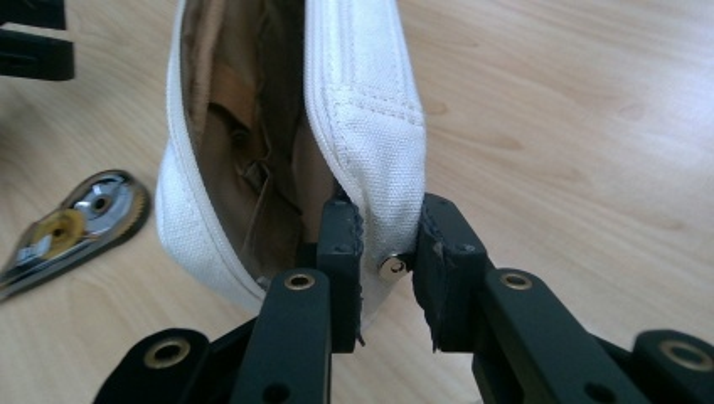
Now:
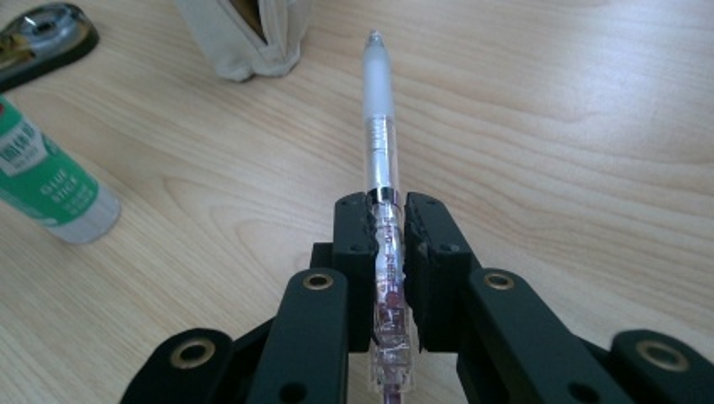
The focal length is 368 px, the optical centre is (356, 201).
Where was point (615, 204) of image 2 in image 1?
out of view
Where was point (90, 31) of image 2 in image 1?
[145, 201]
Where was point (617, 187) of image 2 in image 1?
out of view
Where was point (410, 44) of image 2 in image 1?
hidden
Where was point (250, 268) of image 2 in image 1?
out of view
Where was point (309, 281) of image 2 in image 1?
on the gripper
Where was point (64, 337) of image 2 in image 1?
out of view
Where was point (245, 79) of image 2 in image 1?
hidden
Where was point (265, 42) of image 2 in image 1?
hidden
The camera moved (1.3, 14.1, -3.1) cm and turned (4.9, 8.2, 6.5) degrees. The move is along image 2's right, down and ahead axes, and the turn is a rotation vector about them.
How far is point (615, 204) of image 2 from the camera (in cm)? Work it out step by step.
Match in image 1: out of view, so can't triangulate
Depth by eye ≈ 14.1 cm
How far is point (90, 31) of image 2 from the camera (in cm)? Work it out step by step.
Match in image 1: (145, 201)
Lens distortion: small
Without the rotation = (145, 201) rotated by (-4.9, -8.2, -6.5) degrees = (70, 264)
Disparity in y = 264 - 31 = 233 px
Pixels from centre = 264 - 201 = 63 px
Depth = (focal length * move down - pixels from centre * move ahead) / disparity = (368 * 14.1 - 63 * (-3.1)) / 233 = (5188.8 - (-195.3)) / 233 = 5384.1 / 233 = 23.1 cm
